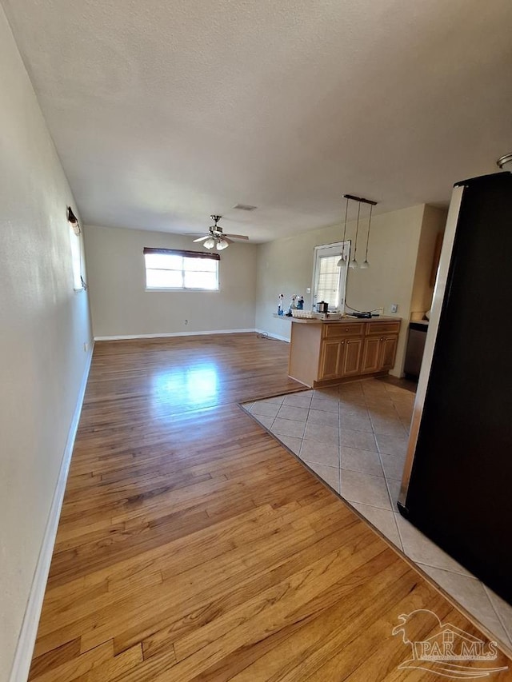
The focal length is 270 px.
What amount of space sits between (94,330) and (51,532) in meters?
5.45

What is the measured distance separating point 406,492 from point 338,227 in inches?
182

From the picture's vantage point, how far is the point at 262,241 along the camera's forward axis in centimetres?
701

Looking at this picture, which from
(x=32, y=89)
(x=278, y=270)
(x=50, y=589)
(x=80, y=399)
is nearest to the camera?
(x=50, y=589)

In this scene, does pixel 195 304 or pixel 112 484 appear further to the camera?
pixel 195 304

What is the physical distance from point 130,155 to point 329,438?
127 inches

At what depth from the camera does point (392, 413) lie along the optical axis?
3025 mm

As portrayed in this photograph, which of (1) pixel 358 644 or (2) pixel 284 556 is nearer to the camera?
(1) pixel 358 644

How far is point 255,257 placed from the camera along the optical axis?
25.0ft

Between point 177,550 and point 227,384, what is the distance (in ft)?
7.99

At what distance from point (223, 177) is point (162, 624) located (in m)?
3.51

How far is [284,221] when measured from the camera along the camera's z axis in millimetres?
4953

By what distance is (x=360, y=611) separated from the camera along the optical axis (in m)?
1.16

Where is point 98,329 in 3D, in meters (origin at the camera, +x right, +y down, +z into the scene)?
(-3.57, -0.27, 6.17)

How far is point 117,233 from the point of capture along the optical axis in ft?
19.7

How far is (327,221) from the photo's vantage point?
4.84 m

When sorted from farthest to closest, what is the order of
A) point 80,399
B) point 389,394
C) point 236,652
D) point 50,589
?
point 389,394 > point 80,399 > point 50,589 > point 236,652

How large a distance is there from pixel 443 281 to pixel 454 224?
28 cm

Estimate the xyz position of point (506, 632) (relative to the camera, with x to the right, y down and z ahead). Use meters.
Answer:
(1.04, 1.21, 1.12)

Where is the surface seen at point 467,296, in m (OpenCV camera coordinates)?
(1.02, -0.22, 1.31)

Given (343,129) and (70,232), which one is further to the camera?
(70,232)

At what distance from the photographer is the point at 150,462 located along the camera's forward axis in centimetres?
208

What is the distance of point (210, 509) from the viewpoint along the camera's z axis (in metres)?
1.66
